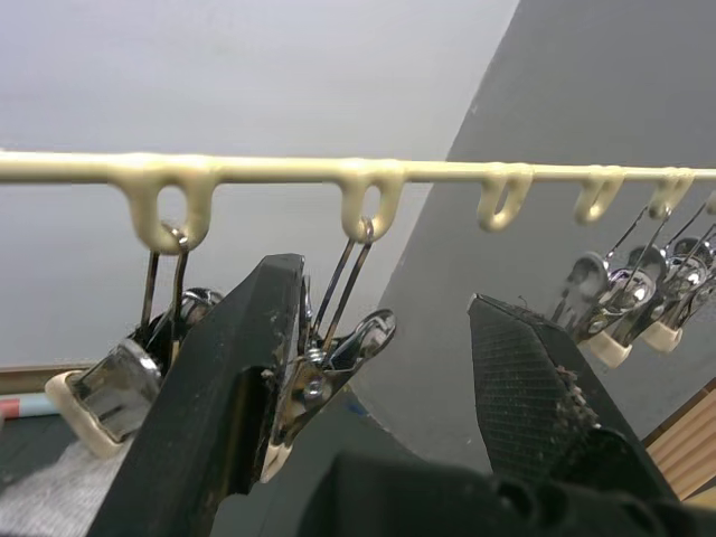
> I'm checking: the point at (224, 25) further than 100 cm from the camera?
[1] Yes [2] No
2
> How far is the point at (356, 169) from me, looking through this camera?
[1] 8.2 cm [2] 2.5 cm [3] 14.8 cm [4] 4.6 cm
1
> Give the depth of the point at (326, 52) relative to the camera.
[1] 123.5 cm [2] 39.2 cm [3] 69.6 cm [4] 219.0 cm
3
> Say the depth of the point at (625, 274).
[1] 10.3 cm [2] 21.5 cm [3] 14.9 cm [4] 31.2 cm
3
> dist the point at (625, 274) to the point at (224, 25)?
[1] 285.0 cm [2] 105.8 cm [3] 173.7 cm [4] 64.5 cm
4
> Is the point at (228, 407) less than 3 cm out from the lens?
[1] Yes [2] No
2
